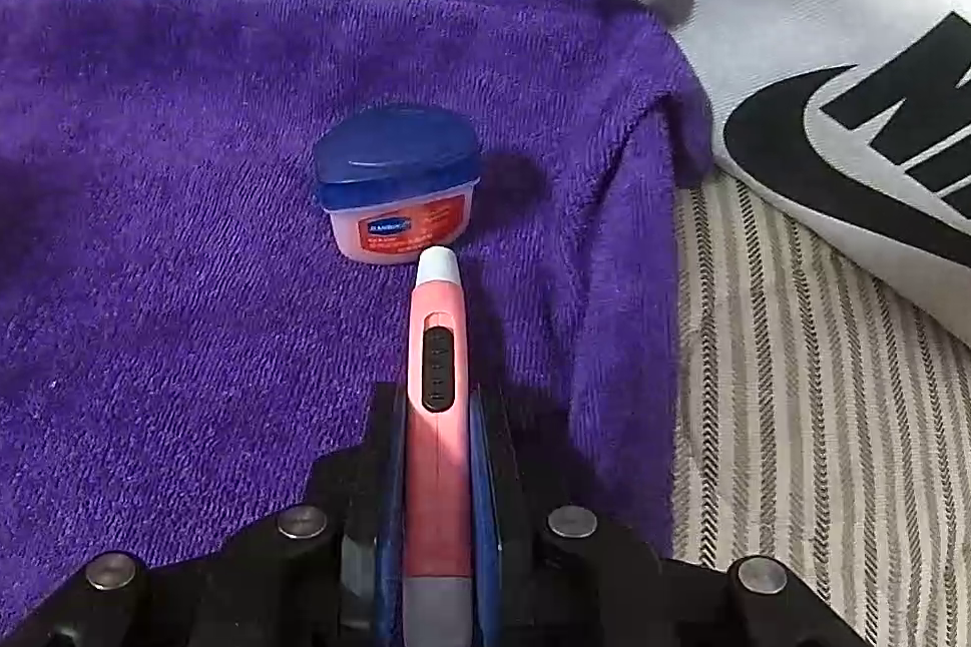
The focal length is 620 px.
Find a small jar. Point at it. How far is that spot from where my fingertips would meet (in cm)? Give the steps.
Where the fingertips would meet: at (442, 415), depth ≈ 12.9 cm
Small jar: at (399, 172), depth ≈ 12.7 cm
Forward = object depth - fingertip depth = 12.7 - 12.9 = -0.2 cm
Right of the fingertips ≈ -0.9 cm
Down from the fingertips ≈ -5.2 cm
Straight-line distance = √(forward² + right² + down²) = √((-0.2)² + (-0.9)² + (-5.2)²) = 5.3 cm
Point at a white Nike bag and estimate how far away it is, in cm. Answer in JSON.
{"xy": [944, 14], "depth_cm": 8.8}
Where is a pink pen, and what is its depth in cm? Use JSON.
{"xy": [437, 552], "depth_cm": 9.0}
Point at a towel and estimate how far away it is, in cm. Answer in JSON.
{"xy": [109, 331], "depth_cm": 13.7}
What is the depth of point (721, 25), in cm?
13.1
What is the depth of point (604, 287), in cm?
12.7
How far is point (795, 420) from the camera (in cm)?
13.2
